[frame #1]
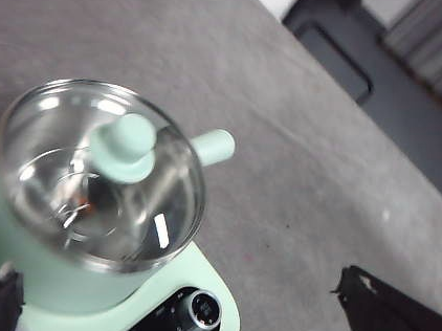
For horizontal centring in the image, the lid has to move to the right.
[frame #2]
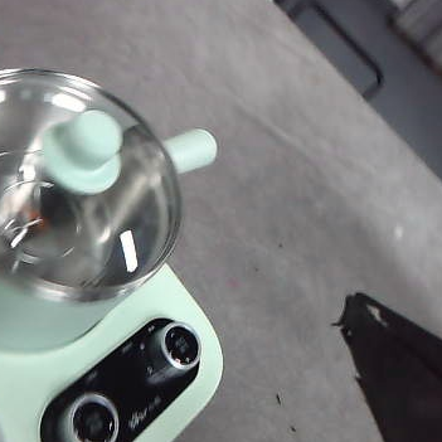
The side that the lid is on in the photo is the left.
